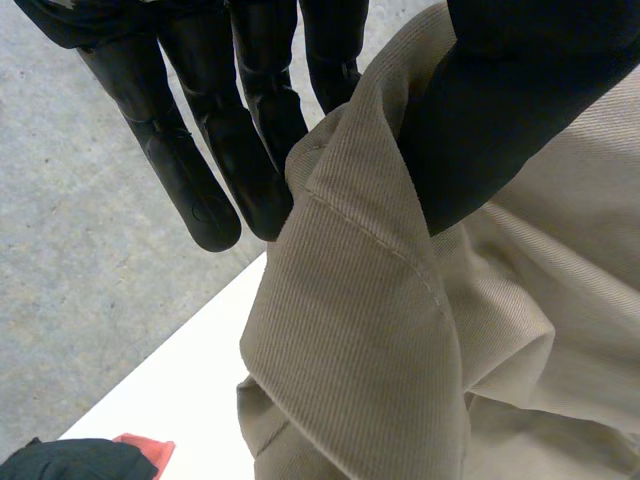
Find the depth of the orange scrap @ (x=153, y=453). Use centimetres.
~38.0 centimetres
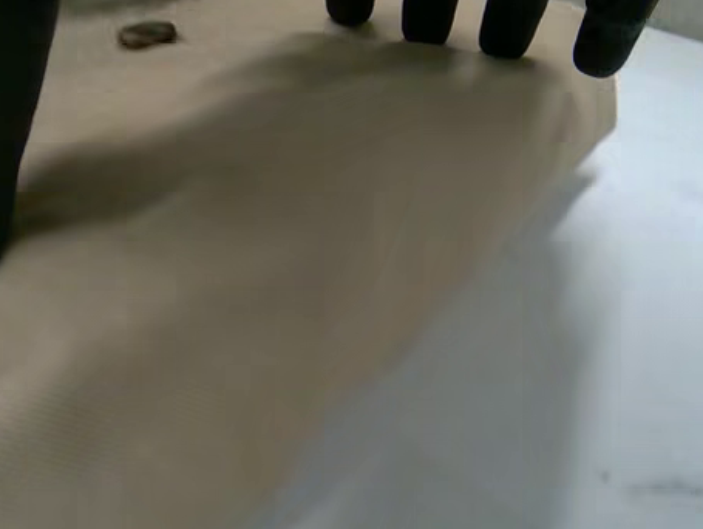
Find the depth of the spot at pixel (x=626, y=505). Use centimetres.
~13.1 centimetres
